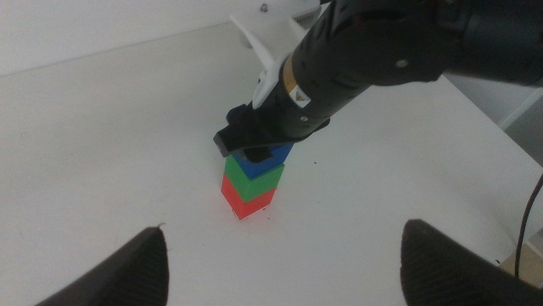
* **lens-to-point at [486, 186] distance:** 63.3 cm.
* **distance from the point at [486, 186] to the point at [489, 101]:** 30.8 cm.
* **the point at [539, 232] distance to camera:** 60.9 cm.
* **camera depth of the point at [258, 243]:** 50.0 cm.
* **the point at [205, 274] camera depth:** 46.5 cm.
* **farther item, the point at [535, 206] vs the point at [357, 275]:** The point at [535, 206].
